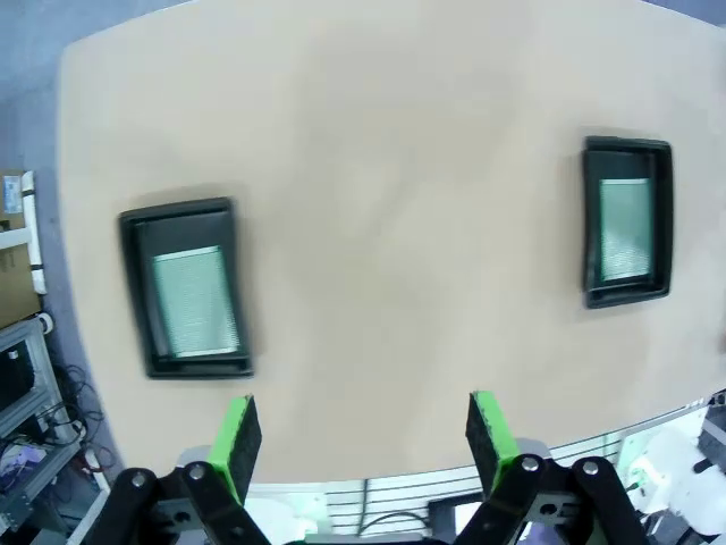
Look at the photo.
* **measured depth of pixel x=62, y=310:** 52 inches
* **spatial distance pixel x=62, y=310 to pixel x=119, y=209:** 52 inches
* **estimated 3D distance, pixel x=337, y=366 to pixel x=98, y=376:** 13 inches
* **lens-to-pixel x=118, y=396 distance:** 18 inches
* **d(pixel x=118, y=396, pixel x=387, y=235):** 16 inches
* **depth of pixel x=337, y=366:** 18 inches
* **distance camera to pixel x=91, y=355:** 17 inches
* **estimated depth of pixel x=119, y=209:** 16 inches
